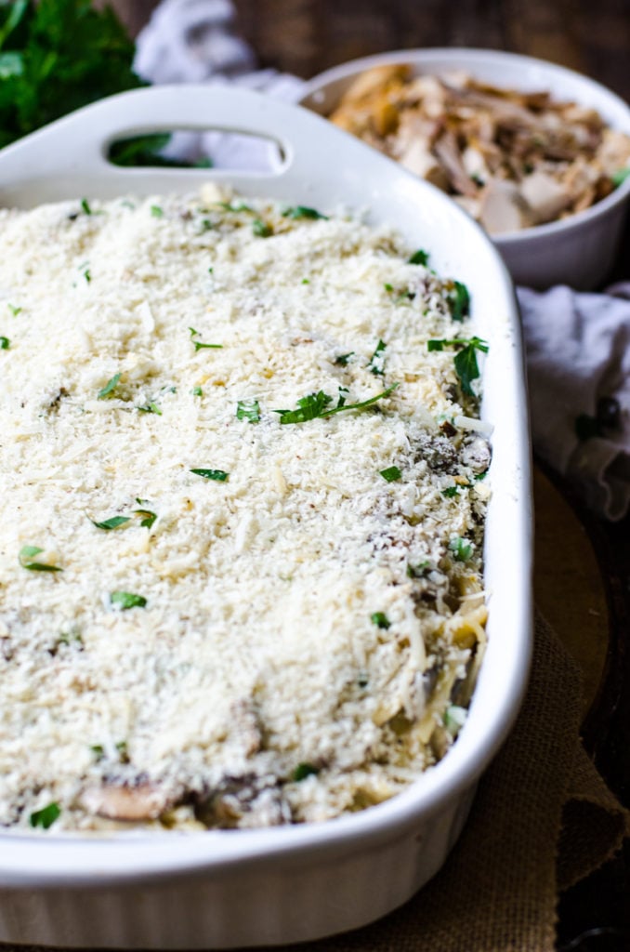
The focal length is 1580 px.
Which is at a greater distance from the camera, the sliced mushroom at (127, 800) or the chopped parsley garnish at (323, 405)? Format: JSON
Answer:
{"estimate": "chopped parsley garnish"}
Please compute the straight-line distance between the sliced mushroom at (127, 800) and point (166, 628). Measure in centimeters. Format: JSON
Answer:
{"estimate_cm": 5.9}
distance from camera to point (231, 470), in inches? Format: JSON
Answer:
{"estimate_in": 21.3}
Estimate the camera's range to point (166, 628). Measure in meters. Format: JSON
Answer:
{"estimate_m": 0.494}
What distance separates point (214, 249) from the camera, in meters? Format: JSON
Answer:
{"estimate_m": 0.642}
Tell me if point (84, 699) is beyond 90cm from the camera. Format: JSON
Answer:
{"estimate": false}
